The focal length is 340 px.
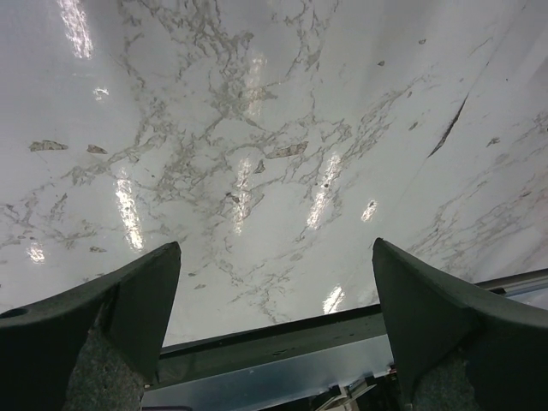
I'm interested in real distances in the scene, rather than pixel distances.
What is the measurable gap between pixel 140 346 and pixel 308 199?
0.168 m

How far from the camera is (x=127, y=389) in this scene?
0.096 meters

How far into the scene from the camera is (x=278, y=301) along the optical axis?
15.16 inches

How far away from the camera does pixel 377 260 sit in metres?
0.142

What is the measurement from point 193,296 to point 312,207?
5.92 inches

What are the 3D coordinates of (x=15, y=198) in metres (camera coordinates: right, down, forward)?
(-0.144, -0.005, 0.181)

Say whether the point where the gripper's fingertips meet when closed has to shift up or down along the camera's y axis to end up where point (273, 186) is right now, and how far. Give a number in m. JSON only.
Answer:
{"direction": "up", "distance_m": 0.033}

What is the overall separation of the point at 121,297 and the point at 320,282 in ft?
0.992

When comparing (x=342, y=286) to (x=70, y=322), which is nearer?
(x=70, y=322)

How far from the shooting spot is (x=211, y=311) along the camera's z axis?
0.359m

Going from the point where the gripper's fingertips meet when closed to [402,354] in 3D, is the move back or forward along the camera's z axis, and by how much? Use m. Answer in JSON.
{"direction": "back", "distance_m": 0.036}

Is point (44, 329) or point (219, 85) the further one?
point (219, 85)

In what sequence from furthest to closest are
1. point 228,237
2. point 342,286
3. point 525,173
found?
point 342,286, point 525,173, point 228,237

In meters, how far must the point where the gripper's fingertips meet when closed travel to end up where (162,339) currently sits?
0.058

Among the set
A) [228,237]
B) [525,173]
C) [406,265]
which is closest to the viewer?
[406,265]

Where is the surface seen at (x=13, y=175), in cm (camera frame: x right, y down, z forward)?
(-13.6, -1.7, 17.0)

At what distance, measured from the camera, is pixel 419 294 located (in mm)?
99

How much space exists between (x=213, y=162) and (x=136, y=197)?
0.053 m

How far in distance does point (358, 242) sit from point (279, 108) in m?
0.185

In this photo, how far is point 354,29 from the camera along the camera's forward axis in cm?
15.9

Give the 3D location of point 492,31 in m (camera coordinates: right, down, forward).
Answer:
(0.116, -0.096, 0.180)

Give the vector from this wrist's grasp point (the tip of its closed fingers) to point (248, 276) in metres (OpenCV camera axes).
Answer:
(-0.027, 0.048, 0.172)

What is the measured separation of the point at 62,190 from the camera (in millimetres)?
185

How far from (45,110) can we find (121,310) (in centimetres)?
11.1

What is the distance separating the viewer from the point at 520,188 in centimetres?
33.0

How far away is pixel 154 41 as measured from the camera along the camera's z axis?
14.0 centimetres

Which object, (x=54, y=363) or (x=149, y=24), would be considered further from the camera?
(x=149, y=24)
